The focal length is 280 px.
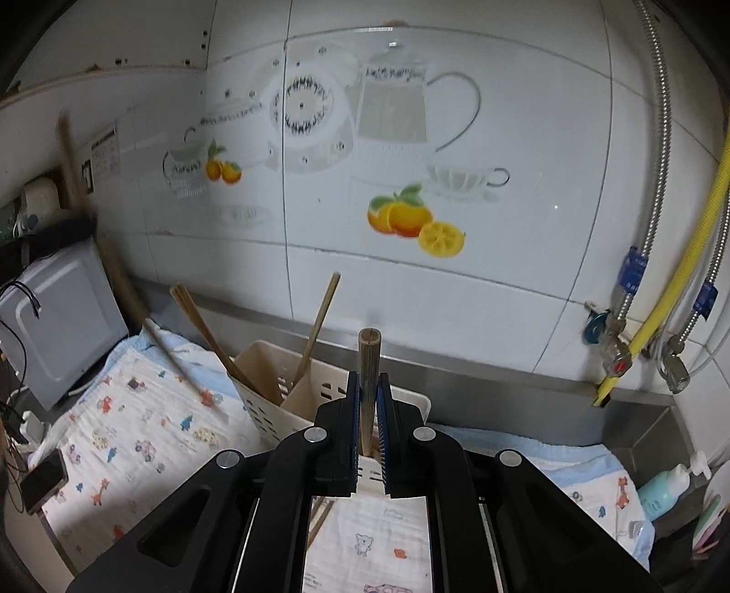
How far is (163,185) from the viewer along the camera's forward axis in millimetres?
327

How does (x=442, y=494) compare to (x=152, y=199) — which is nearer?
(x=442, y=494)

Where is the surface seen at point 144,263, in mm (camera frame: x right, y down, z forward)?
(-456, -96, 445)

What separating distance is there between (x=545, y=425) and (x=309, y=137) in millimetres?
471

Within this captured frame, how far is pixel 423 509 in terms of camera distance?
0.267 metres

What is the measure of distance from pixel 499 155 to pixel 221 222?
0.343 m

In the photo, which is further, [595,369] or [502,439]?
[502,439]

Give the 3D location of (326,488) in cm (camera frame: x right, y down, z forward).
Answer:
(-1.0, 4.9, 6.5)

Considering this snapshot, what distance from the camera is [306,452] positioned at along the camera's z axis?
71mm

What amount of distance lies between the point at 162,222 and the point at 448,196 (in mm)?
442

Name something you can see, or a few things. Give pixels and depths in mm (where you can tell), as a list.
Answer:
- microwave (55,319)
- phone (44,479)
- printed cloth (137,434): 297 mm
- cream slotted utensil holder (268,384): 315 mm
- soap bottle (671,486)

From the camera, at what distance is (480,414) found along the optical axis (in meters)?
0.337

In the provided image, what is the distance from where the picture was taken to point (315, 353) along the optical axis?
1.187ft

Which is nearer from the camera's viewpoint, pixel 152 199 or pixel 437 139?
pixel 437 139

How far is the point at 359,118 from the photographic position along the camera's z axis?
22.2cm

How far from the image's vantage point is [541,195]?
208mm

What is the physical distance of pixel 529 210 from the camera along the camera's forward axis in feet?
0.719

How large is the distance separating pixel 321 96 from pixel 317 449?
292 mm
